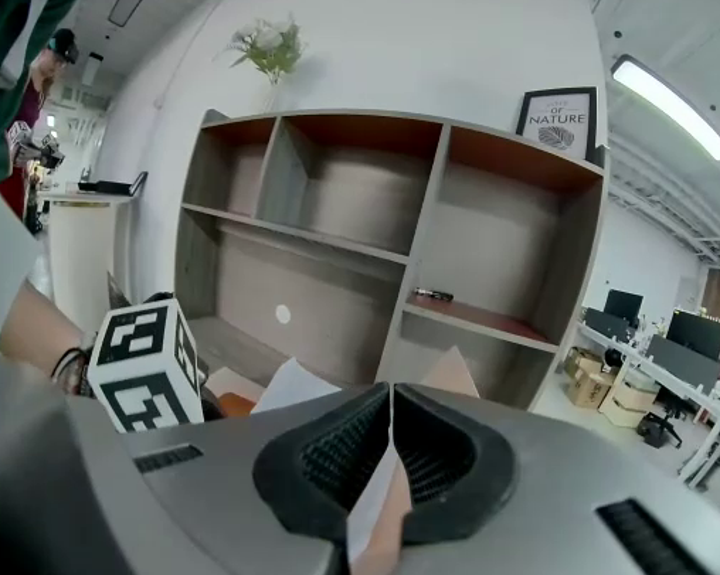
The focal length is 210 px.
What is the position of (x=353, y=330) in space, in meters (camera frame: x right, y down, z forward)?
(-0.016, 0.100, 0.495)

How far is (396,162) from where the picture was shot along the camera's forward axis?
40.5 cm

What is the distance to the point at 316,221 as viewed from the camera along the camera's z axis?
1.622ft

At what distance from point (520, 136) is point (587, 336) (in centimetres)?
337.8

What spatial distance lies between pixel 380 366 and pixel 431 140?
393 millimetres

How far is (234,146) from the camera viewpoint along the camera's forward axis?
54.7 centimetres

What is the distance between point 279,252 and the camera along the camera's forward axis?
1.776ft

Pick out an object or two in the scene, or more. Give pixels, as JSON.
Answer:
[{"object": "small leafy plant", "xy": [271, 51]}]

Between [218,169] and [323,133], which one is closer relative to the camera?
[323,133]

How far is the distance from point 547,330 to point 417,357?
0.266m

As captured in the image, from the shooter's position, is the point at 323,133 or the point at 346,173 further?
the point at 346,173

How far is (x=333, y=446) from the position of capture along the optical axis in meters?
0.065

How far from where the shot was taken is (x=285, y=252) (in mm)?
535

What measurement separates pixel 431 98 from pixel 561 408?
110.20 inches

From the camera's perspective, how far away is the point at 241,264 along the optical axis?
1.980 feet

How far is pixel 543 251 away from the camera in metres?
0.324

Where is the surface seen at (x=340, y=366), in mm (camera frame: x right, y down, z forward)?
(-50, 195, 522)

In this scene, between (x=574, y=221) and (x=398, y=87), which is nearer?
(x=574, y=221)
